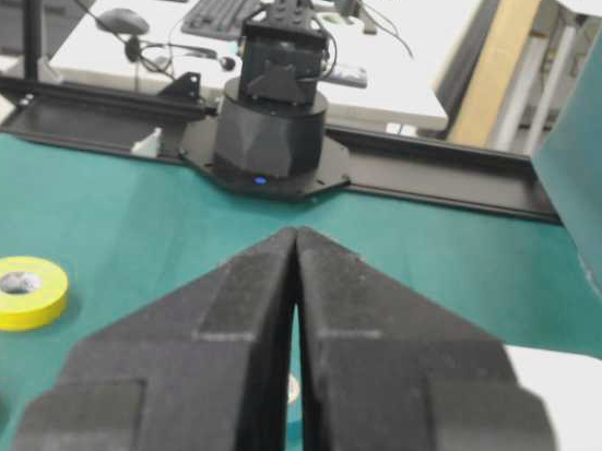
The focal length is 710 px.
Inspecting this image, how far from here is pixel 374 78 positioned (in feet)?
4.38

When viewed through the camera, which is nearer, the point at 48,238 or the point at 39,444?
the point at 39,444

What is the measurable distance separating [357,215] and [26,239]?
1.116 ft

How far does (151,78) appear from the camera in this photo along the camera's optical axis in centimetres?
108.6

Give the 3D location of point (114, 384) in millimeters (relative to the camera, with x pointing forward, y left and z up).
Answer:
(79, 21, -18)

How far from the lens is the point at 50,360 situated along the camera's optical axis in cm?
51.0

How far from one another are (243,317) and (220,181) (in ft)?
2.17

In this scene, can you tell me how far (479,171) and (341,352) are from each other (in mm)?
878

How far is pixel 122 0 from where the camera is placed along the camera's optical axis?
134.9 centimetres

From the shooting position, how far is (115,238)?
65.4 cm

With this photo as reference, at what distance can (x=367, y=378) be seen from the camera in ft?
0.26

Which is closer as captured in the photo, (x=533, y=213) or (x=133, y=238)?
(x=133, y=238)

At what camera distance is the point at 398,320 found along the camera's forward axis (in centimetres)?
9.6

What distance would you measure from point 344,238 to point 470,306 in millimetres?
145

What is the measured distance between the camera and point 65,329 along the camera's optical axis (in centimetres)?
54.0

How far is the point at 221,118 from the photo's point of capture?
0.77 m

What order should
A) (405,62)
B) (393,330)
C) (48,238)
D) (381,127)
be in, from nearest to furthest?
(393,330)
(48,238)
(381,127)
(405,62)

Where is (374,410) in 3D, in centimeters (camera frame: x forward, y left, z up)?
(7.7, -0.8, -2.0)

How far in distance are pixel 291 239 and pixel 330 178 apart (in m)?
0.66

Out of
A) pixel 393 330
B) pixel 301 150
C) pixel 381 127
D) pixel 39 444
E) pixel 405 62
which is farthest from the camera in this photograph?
pixel 405 62

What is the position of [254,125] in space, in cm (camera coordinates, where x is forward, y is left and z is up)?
(74.3, 4.9, 10.5)

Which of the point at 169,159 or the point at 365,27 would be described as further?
the point at 365,27

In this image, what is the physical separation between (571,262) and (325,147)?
1.022 ft
